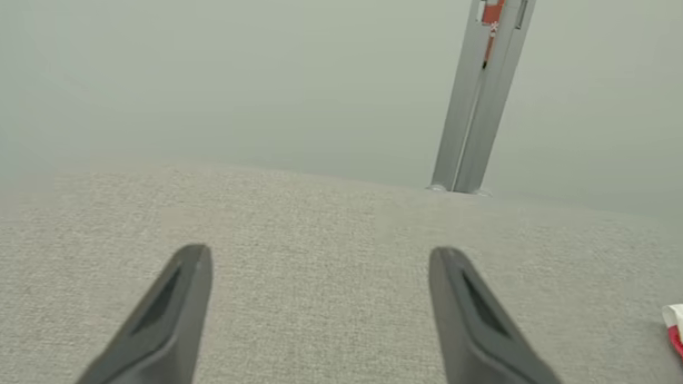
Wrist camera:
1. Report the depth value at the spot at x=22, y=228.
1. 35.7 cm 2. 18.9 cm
1. 35.7 cm
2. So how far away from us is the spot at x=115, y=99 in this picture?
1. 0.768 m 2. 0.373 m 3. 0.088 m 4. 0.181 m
1. 0.768 m
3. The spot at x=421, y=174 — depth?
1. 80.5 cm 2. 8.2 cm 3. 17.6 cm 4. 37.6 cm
1. 80.5 cm
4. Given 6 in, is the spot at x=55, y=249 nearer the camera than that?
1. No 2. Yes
1. No
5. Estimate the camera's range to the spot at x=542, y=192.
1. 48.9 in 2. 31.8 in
2. 31.8 in
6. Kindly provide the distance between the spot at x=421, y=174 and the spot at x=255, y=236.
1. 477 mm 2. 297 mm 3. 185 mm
1. 477 mm
